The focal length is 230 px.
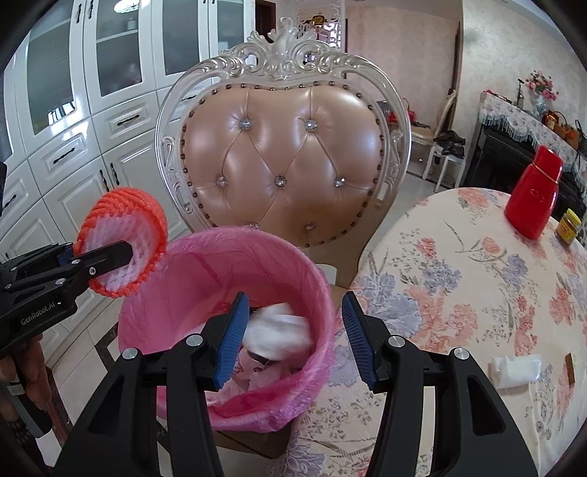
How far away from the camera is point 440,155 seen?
178.7cm

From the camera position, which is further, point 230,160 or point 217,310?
point 230,160

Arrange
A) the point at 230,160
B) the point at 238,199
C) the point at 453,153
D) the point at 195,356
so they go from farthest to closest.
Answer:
the point at 453,153
the point at 238,199
the point at 230,160
the point at 195,356

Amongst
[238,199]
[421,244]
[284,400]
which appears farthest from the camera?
[238,199]

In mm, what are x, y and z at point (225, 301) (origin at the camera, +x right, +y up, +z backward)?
(-119, -100, -365)

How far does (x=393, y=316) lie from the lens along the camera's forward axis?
240mm

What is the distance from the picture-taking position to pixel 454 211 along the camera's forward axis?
404mm

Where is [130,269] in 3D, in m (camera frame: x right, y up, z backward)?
(-0.123, -0.020, -0.135)

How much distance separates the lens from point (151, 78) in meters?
0.750

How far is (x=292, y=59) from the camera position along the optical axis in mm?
344

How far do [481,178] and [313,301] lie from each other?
2333mm

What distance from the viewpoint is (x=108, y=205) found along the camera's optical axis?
0.382ft

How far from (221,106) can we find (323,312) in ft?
1.337

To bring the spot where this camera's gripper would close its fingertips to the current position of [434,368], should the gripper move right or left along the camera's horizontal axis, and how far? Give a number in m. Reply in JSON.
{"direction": "right", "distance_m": 0.047}

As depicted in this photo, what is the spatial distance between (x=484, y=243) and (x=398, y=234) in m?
0.202

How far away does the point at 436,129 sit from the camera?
1999mm

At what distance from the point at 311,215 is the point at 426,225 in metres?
0.242

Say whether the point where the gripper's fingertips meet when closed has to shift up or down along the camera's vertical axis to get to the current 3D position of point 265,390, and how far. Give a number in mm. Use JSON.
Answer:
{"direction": "down", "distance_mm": 84}

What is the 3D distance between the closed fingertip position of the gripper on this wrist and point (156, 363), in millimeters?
84

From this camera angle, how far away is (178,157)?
0.410 meters

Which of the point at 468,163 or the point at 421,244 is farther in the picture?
the point at 468,163

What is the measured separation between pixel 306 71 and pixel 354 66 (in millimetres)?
98

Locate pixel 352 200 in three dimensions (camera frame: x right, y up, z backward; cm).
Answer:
(12.5, 9.0, -47.4)

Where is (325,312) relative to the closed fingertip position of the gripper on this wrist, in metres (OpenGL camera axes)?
(0.027, -0.028, -0.073)

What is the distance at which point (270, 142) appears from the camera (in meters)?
0.393

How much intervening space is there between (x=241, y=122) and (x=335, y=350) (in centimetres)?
40.4

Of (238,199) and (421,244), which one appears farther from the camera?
(238,199)
